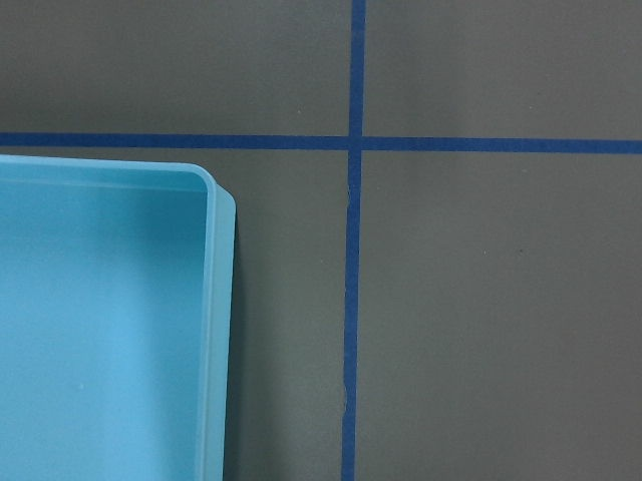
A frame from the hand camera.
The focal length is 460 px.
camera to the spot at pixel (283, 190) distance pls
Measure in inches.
13.9 in
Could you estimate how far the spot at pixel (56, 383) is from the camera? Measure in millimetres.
356 mm
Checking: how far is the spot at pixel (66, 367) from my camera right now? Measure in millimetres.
356 mm
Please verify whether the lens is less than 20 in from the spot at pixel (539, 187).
yes
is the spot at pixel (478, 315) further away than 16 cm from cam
yes
